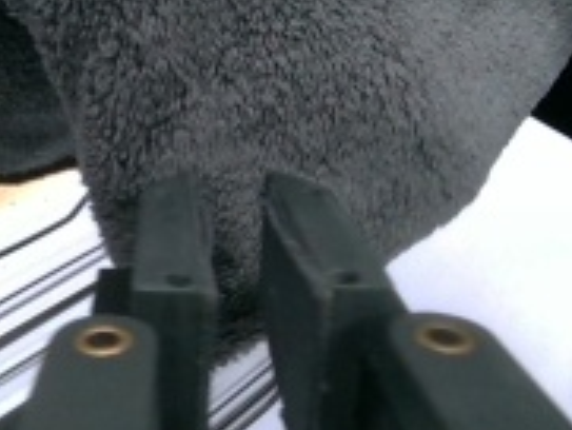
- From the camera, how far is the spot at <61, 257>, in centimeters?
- The camera is 38.7 cm from the spot at <61, 257>.
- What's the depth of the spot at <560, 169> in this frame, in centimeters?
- The camera is 56.3 cm from the spot at <560, 169>.
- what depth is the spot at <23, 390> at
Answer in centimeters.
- Maybe 32.2 cm.
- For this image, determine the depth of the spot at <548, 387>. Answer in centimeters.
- The spot at <548, 387> sits about 40.6 cm away.
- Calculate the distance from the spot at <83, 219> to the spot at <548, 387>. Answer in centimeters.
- About 27.9 cm apart.
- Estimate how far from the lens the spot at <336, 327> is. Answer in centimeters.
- I'd estimate 7.8 cm.
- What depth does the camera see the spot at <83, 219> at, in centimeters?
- The depth is 41.2 cm.
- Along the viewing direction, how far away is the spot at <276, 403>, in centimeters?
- 35.5 cm from the camera.
